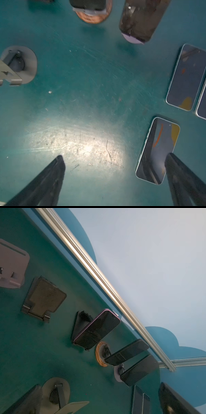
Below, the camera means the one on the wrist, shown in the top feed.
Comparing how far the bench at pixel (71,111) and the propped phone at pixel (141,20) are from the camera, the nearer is the propped phone.
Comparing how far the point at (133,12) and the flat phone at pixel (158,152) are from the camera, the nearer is the point at (133,12).
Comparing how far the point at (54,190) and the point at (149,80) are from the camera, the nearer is the point at (54,190).
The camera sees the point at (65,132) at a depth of 29.2 cm.
